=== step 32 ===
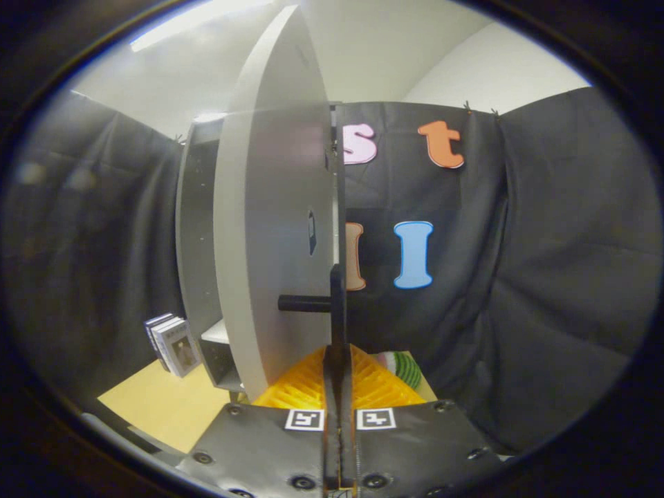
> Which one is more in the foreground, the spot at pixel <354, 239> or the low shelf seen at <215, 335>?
the low shelf seen at <215, 335>
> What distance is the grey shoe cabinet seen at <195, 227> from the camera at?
48.3 cm
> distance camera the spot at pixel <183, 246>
43.4 cm
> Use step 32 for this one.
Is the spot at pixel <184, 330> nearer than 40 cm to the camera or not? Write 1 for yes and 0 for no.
0
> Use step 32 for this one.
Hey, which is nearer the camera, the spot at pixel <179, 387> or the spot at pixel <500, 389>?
the spot at pixel <179, 387>
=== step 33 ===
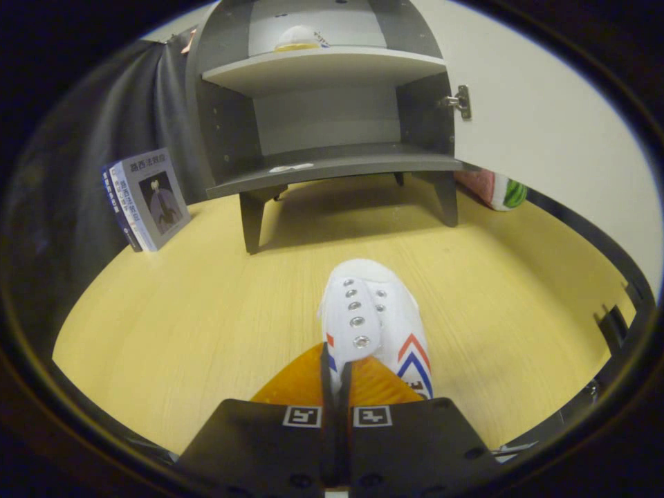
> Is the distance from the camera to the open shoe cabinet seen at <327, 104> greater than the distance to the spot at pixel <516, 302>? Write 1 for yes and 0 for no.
1
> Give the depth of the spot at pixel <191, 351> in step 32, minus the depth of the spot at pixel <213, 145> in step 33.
44.0 cm
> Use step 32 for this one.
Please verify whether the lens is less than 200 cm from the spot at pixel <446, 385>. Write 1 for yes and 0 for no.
1
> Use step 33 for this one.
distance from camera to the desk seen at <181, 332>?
21.9 cm
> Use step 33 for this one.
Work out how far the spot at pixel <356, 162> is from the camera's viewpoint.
26.2 cm
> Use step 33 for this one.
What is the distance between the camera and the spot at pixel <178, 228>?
47.0 cm
